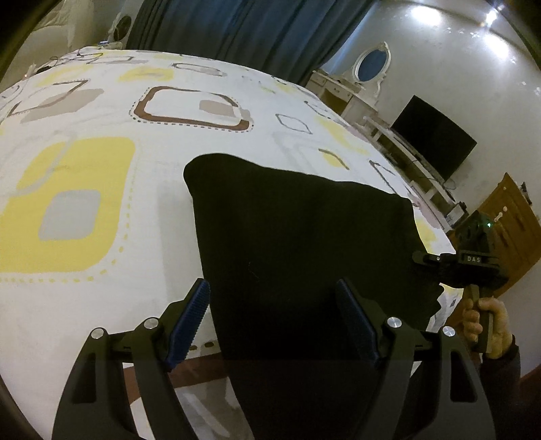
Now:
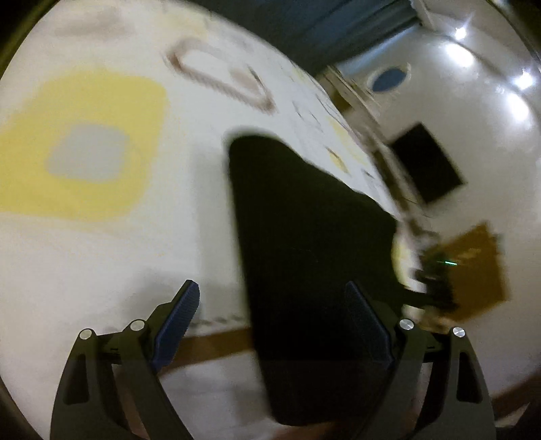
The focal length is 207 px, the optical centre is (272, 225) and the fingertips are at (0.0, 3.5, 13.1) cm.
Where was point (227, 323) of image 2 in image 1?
[212, 346]
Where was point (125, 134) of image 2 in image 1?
[97, 192]
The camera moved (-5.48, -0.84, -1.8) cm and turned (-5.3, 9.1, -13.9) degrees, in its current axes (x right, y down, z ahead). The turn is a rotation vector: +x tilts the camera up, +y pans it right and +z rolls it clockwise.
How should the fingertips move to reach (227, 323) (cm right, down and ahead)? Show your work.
Match in image 1: (212, 346)
Lens distortion: too large to triangulate
Depth ~ 13.2 cm
Right of the camera ~ -3.2 cm
Down from the camera ~ 6.9 cm
From the fingertips = (right, down, depth) - fingertips = (-3.2, 6.9, 13.2) - (0.0, 3.5, 13.1) = (-3.2, 3.4, 0.1) cm
If I closed now, would that point be between the fingertips? no
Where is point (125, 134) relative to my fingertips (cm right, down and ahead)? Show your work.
Match in image 1: (97, 192)
Lens distortion: too large to triangulate
Depth ~ 13.8 cm
Right of the camera ~ -13.3 cm
Down from the camera ~ -8.2 cm
From the fingertips = (right, down, depth) - fingertips = (-13.3, -8.2, 13.8) - (0.0, 3.5, 13.1) = (-13.3, -11.7, 0.7) cm
If I closed now, would that point be between the fingertips? no
